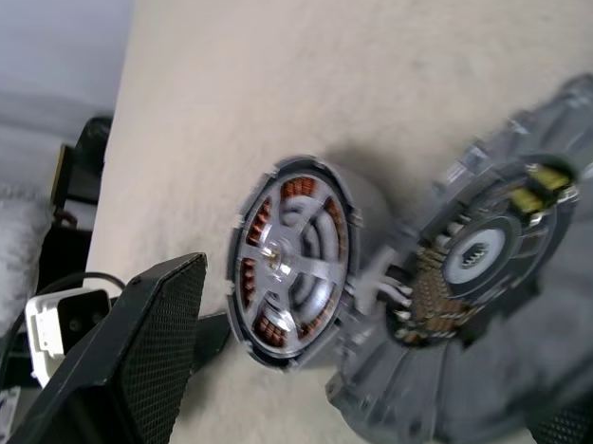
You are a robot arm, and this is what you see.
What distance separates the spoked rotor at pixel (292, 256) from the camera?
~154 mm.
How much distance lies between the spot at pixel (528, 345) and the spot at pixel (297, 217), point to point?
~103 mm.
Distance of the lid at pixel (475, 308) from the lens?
~85 mm.
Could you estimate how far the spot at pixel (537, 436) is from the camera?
~63 mm.
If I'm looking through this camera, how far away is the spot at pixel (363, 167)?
~170 mm.
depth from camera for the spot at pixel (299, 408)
~175 mm.
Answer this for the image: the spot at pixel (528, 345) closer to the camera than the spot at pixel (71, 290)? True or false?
True.
